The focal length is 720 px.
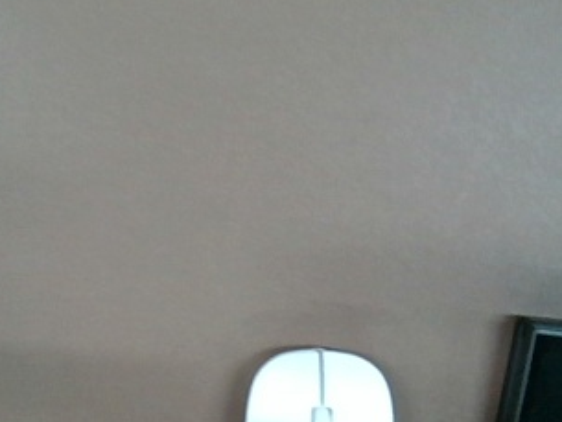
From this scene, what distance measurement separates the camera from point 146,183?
27.3 cm

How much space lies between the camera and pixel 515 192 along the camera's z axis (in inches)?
11.38

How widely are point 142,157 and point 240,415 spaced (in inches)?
4.33

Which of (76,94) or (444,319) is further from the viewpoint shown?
(444,319)

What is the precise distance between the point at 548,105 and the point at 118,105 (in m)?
0.16

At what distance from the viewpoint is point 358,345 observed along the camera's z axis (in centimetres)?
28.7

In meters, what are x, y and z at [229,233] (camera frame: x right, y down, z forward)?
(-0.021, 0.009, 0.278)

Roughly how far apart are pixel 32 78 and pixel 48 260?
0.07 metres

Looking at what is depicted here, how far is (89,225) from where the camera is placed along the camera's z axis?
27.1 centimetres

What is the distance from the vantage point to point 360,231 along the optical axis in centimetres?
28.3

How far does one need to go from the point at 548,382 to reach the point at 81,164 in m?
0.20

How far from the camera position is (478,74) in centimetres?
28.4

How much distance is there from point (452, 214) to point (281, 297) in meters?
0.07

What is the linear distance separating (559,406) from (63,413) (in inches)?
7.67

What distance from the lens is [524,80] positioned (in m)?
0.29

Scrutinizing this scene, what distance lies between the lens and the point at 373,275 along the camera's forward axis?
285 mm

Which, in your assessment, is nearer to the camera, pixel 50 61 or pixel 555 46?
pixel 50 61

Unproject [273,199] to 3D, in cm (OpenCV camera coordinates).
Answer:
(-0.4, -0.4, 27.9)

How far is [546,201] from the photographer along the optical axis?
0.29 meters

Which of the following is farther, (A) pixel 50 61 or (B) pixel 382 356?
(B) pixel 382 356

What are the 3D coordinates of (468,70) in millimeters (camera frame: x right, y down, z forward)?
(70, -52, 284)
